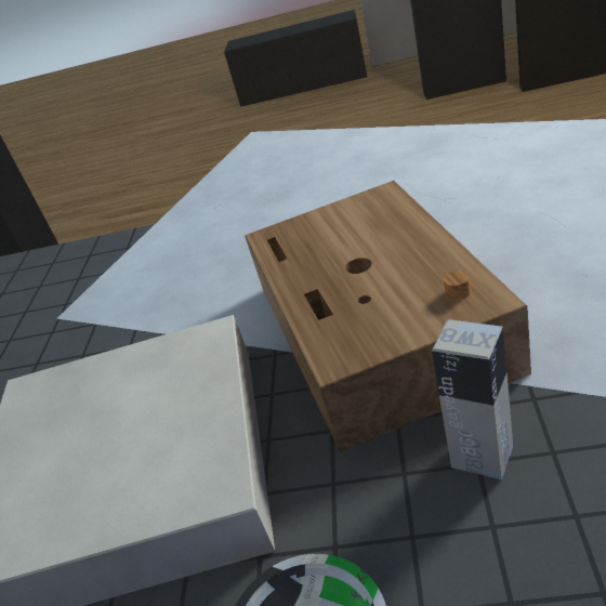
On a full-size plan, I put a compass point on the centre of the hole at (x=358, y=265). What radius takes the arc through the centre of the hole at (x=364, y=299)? 33 millimetres
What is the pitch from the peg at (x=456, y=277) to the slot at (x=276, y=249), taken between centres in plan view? 126 millimetres
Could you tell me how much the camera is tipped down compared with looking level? 35°
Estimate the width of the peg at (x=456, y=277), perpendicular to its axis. 13 millimetres
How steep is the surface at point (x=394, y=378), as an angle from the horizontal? 90°
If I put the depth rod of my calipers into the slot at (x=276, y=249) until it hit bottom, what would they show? 8 millimetres
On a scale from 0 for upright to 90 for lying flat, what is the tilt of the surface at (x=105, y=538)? 90°
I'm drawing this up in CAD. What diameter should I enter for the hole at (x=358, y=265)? 15 millimetres
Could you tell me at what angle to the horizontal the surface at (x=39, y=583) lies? 90°
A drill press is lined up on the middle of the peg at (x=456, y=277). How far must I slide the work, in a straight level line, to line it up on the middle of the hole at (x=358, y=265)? 65 millimetres
